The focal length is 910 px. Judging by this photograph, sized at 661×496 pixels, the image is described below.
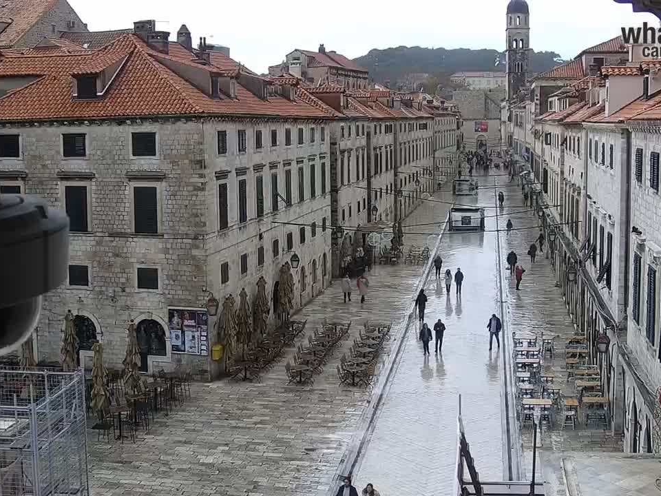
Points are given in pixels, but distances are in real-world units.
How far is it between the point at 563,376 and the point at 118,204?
1389 centimetres

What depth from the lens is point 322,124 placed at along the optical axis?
41478 millimetres

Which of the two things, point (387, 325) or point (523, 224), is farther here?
point (523, 224)

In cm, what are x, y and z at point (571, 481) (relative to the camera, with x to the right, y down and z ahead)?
(280, 270, 1064)

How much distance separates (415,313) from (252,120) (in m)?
10.9

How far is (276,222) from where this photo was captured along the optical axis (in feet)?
110

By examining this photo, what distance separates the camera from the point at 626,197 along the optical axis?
20818mm

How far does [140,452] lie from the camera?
20.2m

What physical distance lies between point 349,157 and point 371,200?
7219 mm

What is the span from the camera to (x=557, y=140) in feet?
142

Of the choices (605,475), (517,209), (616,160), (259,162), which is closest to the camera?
(605,475)

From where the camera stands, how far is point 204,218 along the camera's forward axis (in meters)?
26.0

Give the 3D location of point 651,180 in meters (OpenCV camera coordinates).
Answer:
(6.13, -1.28, 17.61)

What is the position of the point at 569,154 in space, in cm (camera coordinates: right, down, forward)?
(955, -374, 3676)

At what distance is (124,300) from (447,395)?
9780 mm

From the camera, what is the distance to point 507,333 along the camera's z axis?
32.4 meters

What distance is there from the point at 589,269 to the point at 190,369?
1273 centimetres

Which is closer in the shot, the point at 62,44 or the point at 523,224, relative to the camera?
the point at 62,44

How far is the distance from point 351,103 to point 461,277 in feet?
60.0

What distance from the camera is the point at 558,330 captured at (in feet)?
107

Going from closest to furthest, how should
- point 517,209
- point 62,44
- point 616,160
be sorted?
1. point 616,160
2. point 62,44
3. point 517,209

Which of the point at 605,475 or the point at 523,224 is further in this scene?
the point at 523,224

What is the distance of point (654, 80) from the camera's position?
24205mm
